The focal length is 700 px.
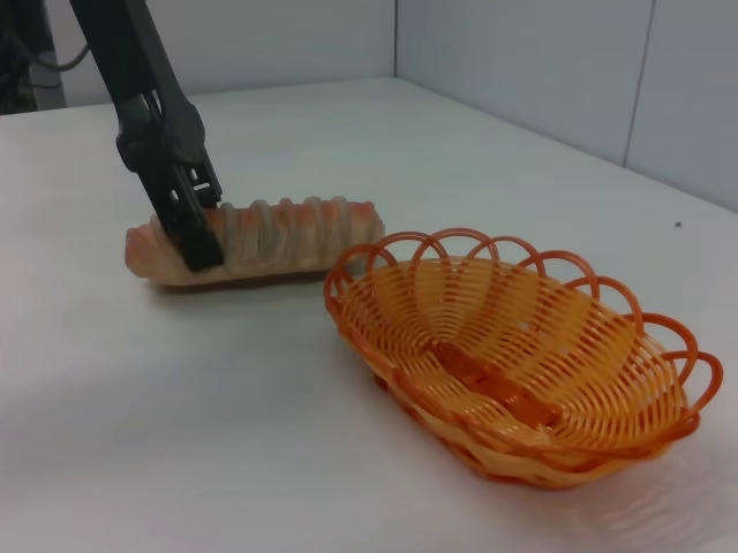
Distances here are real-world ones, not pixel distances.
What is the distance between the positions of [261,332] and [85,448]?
108 mm

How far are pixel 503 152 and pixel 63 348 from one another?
17.08 inches

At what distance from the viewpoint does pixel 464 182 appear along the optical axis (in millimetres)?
578

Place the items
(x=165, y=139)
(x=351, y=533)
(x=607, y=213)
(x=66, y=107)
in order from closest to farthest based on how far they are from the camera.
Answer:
(x=351, y=533) → (x=165, y=139) → (x=607, y=213) → (x=66, y=107)

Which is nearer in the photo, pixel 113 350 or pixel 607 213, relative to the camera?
pixel 113 350

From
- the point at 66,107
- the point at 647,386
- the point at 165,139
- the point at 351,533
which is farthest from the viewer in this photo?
the point at 66,107

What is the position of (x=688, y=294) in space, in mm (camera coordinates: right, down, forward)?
(181, 9, 408)

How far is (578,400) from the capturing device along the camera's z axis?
307 millimetres

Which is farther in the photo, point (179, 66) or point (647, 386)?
point (179, 66)

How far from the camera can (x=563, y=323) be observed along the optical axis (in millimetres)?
336

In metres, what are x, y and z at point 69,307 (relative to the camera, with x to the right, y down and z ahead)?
(-0.171, 0.016, 0.393)

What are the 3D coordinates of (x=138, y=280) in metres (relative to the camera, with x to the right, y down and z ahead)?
(-0.143, 0.002, 0.422)

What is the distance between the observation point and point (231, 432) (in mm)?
298

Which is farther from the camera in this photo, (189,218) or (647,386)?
(189,218)

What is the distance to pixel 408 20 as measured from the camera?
2.951 ft

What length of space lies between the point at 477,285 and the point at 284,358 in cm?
10.7

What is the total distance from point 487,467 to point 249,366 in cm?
13.1

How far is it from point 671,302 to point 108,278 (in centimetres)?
33.0

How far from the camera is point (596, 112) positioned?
24.96 inches

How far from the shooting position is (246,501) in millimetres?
263

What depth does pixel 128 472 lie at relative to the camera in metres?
0.276

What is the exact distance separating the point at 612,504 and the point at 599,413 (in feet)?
0.141

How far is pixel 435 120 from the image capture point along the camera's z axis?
754 millimetres
